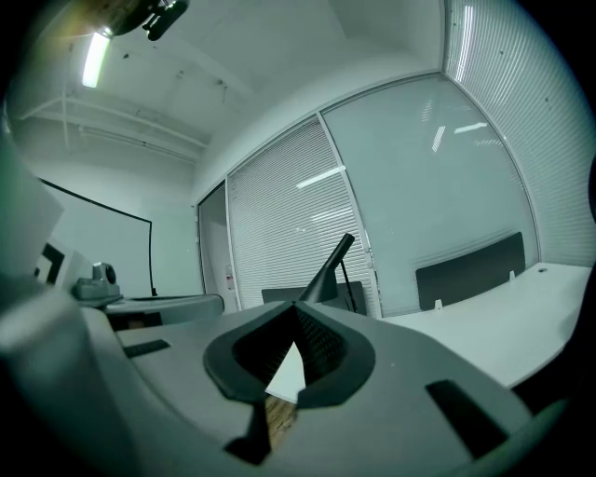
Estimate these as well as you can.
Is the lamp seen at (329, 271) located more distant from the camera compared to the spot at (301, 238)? no
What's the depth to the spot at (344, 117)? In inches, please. About 34.1 inches from the camera.
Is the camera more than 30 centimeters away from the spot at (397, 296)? yes
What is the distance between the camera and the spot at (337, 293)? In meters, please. Its depth is about 0.462 meters.
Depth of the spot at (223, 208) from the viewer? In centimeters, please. 167.5 centimeters or so.
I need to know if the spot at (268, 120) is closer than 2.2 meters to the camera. yes
